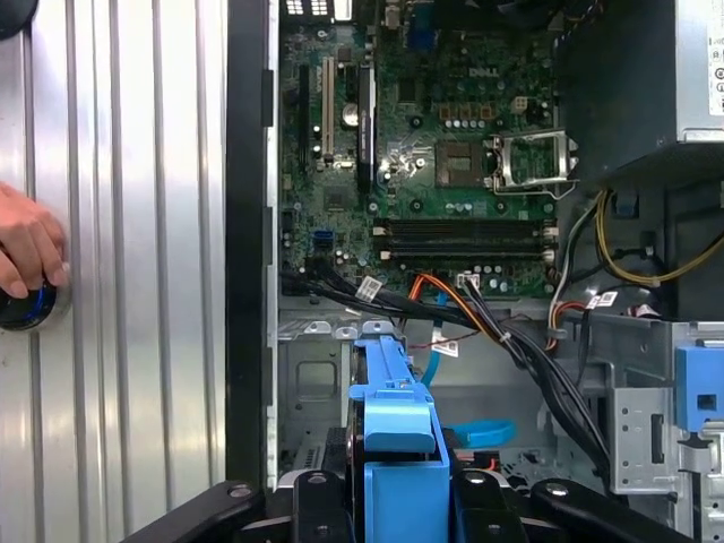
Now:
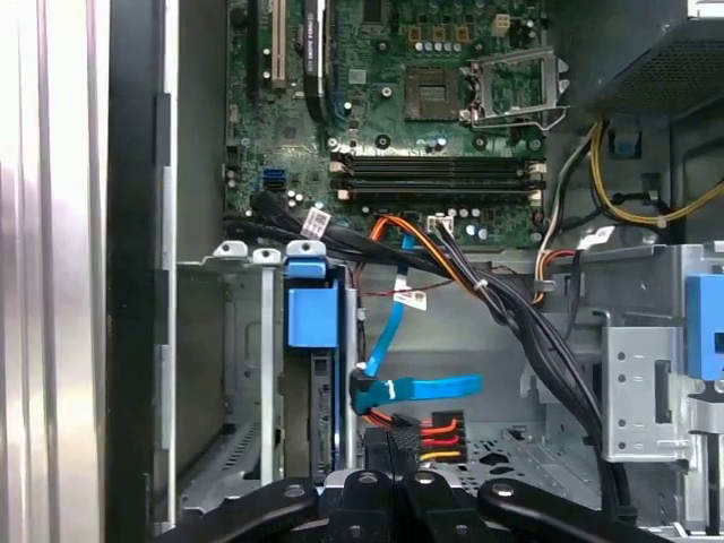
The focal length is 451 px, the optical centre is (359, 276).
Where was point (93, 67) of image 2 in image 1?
[160, 136]
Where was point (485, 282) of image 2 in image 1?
[509, 334]
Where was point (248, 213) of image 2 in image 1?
[301, 270]
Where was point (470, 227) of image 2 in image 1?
[492, 281]
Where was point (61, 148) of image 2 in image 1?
[133, 208]
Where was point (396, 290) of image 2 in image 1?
[434, 341]
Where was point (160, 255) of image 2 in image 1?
[265, 336]
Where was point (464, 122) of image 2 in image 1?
[487, 189]
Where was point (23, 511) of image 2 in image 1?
[102, 526]
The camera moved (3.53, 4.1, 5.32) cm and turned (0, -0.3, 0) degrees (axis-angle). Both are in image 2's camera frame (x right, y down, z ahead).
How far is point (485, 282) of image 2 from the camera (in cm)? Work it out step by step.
Match in image 1: (509, 334)
Lens distortion: small
With the camera's turn undone = (509, 334) rotated by (0, 0.3, 0) degrees = (512, 334)
Disparity in y = 334 − 282 = 52 px
Pixels from centre = 334 − 276 = 58 px
Depth = (focal length × move down − pixels from centre × move ahead) ÷ disparity = (451 × 4.1 − 58 × 5.32) ÷ 52 = (1849.1 − 308.56) ÷ 52 = 1540.54 ÷ 52 = 29.6 cm
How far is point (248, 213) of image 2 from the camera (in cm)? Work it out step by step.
Match in image 1: (301, 270)
Lens distortion: small
With the camera's turn undone = (301, 270) rotated by (0, 0.3, 0) degrees = (303, 270)
Disparity in y = 270 − 213 = 57 px
Pixels from centre = 270 − 276 = -6 px
Depth = (focal length × move down − pixels from centre × move ahead) ÷ disparity = (451 × 4.1 − (-6) × 5.32) ÷ 57 = (1849.1 − (-31.92)) ÷ 57 = 1881.02 ÷ 57 = 33.0 cm
